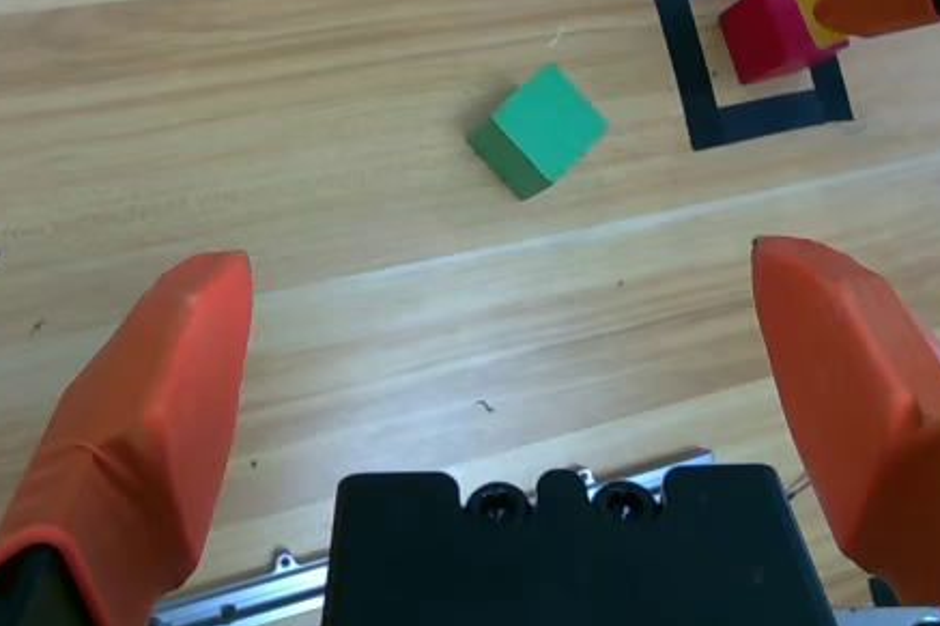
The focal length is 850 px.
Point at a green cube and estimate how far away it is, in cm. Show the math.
Location: (547, 125)
Edge pixels: (498, 172), (579, 95)
Size in the image = √((579 − 498)² + (172 − 95)²) = 112 px
Actual size ≈ 5.0 cm
Distance = focal length × actual size / size in the image = 850 × 5.0 / 112 = 37.9 cm
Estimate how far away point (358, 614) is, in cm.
6.8
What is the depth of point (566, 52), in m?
0.421
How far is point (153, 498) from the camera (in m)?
0.100
